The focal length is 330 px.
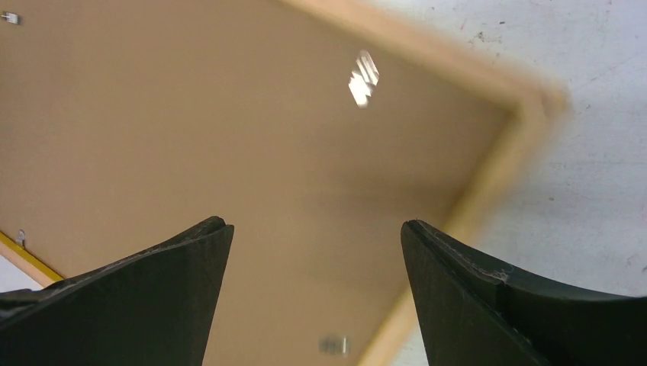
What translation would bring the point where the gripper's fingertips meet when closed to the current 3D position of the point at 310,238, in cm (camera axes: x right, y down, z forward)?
(-0.4, 2.2, 9.2)

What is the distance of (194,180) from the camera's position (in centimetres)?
26.0

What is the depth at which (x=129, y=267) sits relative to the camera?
8.5 centimetres

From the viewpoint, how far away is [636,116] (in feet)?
0.58

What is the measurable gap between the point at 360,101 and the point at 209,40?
119 millimetres

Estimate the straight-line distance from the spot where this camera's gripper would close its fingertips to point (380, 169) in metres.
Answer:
0.09

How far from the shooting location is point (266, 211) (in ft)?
0.81

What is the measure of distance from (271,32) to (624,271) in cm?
26.2

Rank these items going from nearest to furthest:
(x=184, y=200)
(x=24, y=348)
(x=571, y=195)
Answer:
(x=24, y=348), (x=571, y=195), (x=184, y=200)

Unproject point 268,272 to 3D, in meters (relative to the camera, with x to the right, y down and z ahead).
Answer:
(-0.040, 0.070, 0.256)

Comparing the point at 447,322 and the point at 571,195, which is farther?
the point at 571,195

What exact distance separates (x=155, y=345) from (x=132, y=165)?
0.759ft

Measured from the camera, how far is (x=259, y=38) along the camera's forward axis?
22.7 centimetres

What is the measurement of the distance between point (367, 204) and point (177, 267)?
15.0 cm

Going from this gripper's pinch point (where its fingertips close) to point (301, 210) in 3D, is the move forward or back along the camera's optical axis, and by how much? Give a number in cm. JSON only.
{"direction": "forward", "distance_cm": 9.0}

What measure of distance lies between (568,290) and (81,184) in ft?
1.17

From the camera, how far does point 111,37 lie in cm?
26.1

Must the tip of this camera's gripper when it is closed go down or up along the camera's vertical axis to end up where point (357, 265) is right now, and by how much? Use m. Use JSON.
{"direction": "down", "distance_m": 0.041}

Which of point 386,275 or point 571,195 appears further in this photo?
point 386,275

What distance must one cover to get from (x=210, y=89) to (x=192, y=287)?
174 millimetres

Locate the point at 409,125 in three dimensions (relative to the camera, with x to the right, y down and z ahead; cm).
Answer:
(5.6, -3.6, 21.0)

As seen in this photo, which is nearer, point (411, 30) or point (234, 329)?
point (411, 30)

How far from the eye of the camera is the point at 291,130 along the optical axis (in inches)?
9.10

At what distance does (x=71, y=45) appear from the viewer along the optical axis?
0.901ft

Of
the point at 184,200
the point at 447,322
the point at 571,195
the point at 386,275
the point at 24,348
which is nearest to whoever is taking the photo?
the point at 24,348

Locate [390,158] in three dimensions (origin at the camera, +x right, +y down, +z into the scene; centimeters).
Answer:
(4.5, -1.6, 21.8)

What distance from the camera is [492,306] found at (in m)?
0.07
